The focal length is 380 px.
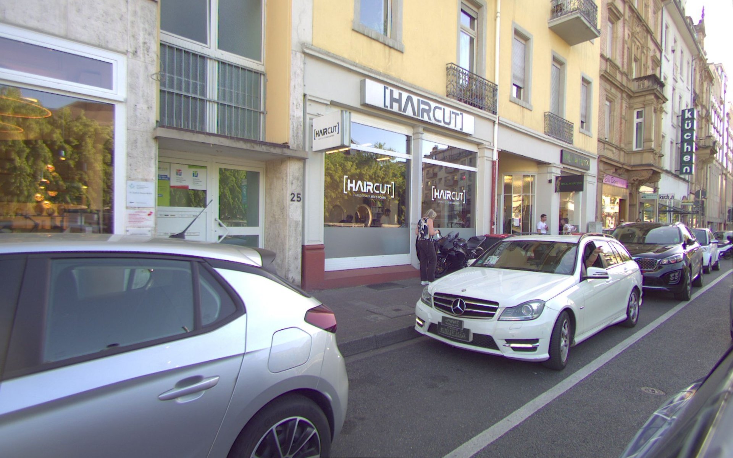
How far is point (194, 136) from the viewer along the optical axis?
5615 mm

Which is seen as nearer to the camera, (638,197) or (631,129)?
(631,129)

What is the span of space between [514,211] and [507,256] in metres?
9.25

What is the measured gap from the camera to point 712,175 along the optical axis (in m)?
39.6

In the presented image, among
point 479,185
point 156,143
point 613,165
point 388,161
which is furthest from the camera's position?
point 613,165

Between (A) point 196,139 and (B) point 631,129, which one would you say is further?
(B) point 631,129

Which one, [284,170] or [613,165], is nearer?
[284,170]

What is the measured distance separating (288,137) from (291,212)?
1315mm

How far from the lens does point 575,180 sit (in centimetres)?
1406

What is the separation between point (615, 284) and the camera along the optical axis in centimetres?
520

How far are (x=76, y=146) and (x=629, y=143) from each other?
2420cm

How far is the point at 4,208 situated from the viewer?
9638 mm

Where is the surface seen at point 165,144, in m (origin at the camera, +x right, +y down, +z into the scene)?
(-3.24, -1.26, 6.24)

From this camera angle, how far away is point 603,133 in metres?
17.7

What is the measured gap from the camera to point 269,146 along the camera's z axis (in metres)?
6.43

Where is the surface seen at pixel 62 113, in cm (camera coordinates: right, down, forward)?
(-815, -290, 1034)

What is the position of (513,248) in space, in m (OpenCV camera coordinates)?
(2.54, 0.38, 6.36)

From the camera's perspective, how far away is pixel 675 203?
26943 millimetres

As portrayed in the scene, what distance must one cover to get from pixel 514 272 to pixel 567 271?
0.62 meters

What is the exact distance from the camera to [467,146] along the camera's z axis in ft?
35.8

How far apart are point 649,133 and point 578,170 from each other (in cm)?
710

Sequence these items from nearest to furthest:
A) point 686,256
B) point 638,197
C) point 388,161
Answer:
point 686,256
point 388,161
point 638,197

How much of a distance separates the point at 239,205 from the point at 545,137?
11.0 metres
